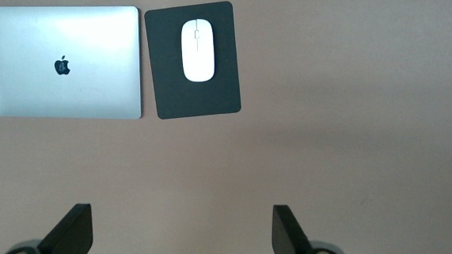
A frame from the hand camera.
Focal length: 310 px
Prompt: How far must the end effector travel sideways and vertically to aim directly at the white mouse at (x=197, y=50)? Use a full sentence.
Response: For the TCP to aim directly at the white mouse at (x=197, y=50), the required in-plane correction is 3mm right and 126mm up.

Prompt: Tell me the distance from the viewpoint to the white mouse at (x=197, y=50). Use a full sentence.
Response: The z-distance from the camera to the white mouse at (x=197, y=50) is 559mm.

